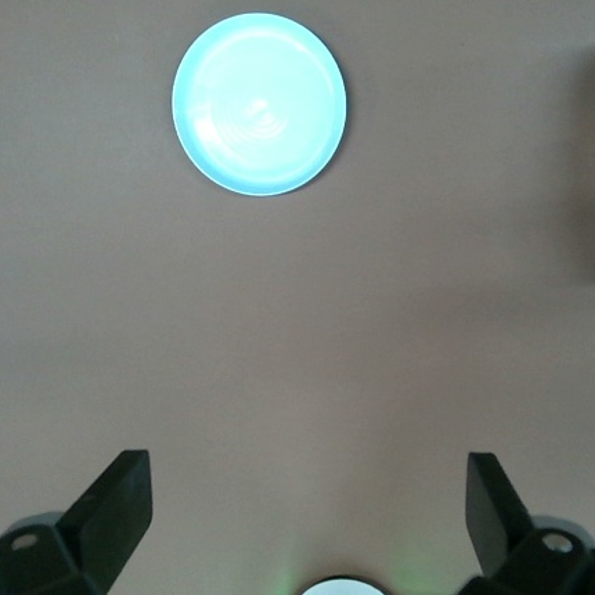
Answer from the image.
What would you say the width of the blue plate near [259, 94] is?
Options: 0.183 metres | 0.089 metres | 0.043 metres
0.183 metres
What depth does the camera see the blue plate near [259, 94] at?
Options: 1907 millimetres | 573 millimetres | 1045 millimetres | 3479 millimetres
573 millimetres
